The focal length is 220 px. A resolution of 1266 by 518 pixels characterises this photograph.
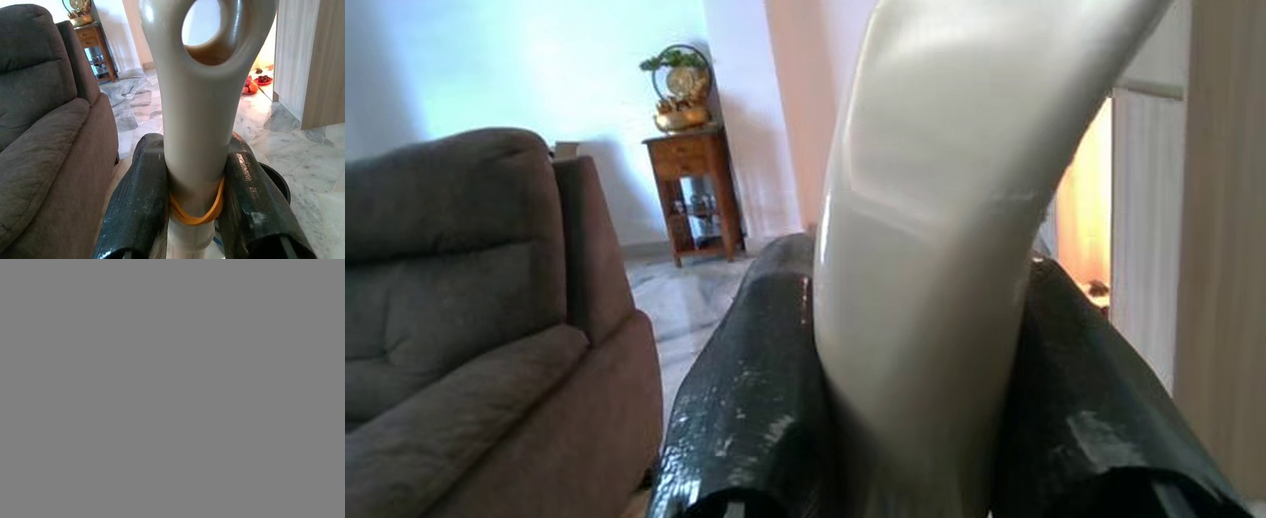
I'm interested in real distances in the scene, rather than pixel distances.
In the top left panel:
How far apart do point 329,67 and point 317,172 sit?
527 millimetres

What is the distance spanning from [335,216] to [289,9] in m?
1.077

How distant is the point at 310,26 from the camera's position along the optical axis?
1064 mm

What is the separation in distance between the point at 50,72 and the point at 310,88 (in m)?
1.267

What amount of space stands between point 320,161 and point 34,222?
3.943ft

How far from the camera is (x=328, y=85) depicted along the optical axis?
3.813 feet

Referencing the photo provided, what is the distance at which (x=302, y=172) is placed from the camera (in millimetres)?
1050

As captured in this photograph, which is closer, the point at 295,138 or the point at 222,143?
the point at 222,143

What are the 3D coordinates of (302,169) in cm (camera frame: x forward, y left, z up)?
(106.9, -62.8, -19.8)

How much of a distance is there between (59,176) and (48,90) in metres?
0.416

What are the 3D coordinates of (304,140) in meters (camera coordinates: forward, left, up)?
(1.241, -0.741, -0.065)

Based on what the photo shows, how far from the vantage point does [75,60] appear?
1.012 meters

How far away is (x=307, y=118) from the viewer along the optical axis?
1.274 metres

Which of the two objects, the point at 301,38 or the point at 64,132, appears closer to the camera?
the point at 64,132

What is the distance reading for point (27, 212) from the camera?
1.700 ft

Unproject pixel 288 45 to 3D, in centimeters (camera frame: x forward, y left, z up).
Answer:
(130.4, -68.2, 49.3)

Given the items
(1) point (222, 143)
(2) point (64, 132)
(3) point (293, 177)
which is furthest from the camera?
(3) point (293, 177)

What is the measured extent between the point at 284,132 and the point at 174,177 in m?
1.425

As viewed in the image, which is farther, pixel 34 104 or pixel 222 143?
pixel 34 104

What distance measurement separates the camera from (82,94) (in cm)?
102.2

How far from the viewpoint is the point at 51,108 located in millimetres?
917

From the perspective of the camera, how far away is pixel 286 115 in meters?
1.471

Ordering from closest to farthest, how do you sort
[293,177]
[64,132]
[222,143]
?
[222,143] < [64,132] < [293,177]
